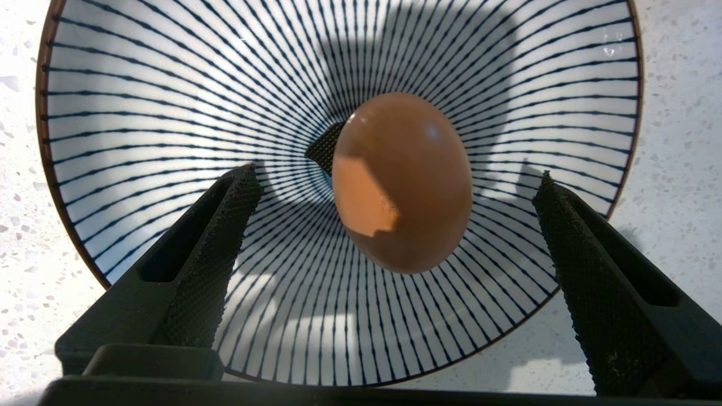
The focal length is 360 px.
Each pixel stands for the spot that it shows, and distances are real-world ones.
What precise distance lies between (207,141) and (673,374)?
131mm

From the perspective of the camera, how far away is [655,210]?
0.163 m

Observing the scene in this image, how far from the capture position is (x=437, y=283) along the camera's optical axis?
15.8 cm

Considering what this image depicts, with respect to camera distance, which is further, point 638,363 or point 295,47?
point 295,47

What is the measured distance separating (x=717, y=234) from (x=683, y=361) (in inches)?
6.41

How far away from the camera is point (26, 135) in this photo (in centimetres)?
11.3

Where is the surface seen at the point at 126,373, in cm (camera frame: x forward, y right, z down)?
(5.5, -3.6, 2.6)

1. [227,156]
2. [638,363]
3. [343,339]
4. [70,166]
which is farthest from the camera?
[343,339]

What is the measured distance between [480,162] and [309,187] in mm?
67

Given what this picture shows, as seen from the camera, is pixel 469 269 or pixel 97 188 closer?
pixel 97 188

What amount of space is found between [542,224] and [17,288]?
0.193m

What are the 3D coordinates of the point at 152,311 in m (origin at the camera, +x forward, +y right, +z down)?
(0.069, -0.040, 0.020)

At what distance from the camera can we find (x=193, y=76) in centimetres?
10.7

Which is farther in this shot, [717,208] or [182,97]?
[717,208]

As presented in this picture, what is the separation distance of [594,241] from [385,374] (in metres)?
0.097

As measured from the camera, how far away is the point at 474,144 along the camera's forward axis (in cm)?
13.8

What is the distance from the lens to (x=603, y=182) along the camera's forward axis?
0.429 feet

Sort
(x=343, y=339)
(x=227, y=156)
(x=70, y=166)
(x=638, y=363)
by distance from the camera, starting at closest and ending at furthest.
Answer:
(x=638, y=363)
(x=70, y=166)
(x=227, y=156)
(x=343, y=339)

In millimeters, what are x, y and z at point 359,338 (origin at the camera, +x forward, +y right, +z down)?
(154, -1, 57)

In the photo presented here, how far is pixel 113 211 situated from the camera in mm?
108

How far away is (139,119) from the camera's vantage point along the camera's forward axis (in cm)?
10.4

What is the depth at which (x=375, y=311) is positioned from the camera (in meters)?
0.158
